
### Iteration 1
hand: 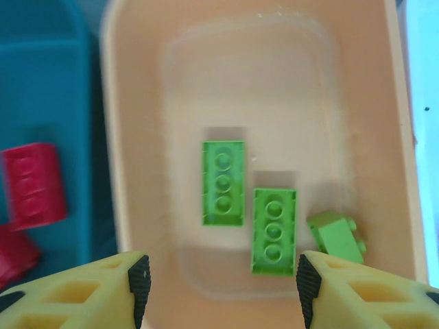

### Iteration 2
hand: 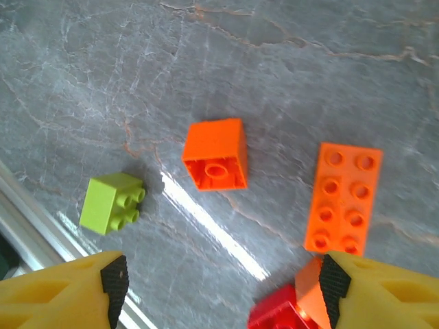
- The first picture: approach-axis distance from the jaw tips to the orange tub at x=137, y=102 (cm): 10.9
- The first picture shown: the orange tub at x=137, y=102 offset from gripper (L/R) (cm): 5.7 to the left
